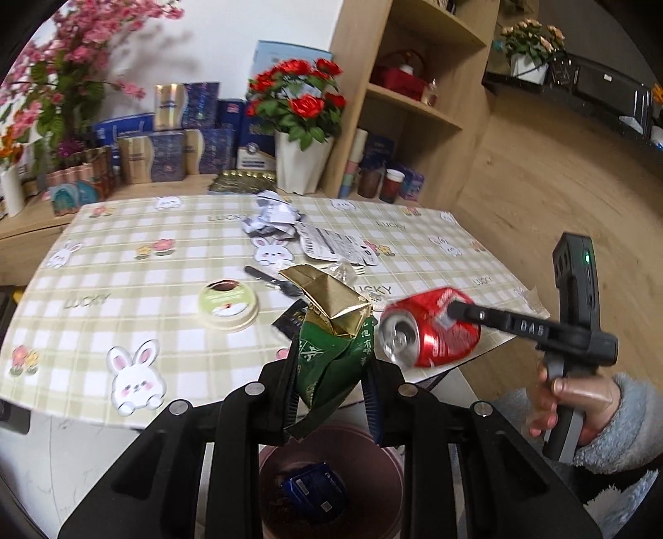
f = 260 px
How far away from the viewer does the dark utensil at 269,280 sit, in cm? Round it.
Answer: 38
Give the depth of the round green lid at 227,302 relative to the camera. I need it in cm. Round it.
Answer: 31
Depth of the can at 431,332 from the viewer, in cm? Round it.
Answer: 19
I'd like to know the distance between the blue packet at 315,493 and the dark round trash bin at 390,463. I need it in cm. Round it.
Answer: 18
What's the camera depth reading for the wooden shelf at 414,107, in cm? Round it.
Answer: 64
